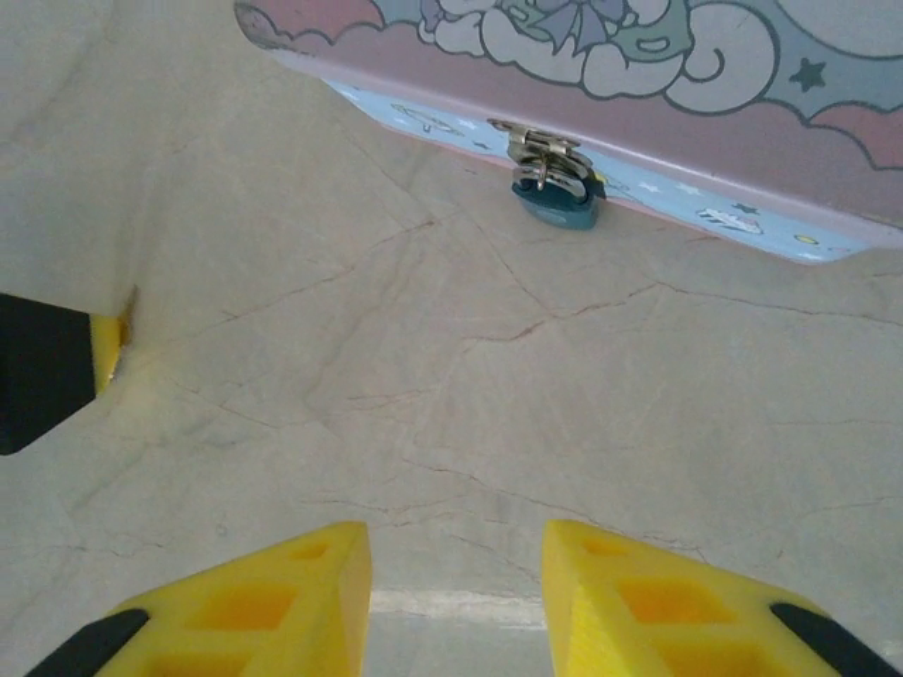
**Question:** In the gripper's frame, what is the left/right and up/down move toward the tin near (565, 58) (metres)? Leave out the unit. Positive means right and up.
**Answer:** (0.023, 0.075)

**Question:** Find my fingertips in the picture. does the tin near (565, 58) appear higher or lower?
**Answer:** higher

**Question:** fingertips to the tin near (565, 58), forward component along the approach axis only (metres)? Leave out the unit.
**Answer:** 0.062

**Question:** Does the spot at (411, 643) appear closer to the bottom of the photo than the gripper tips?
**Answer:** yes

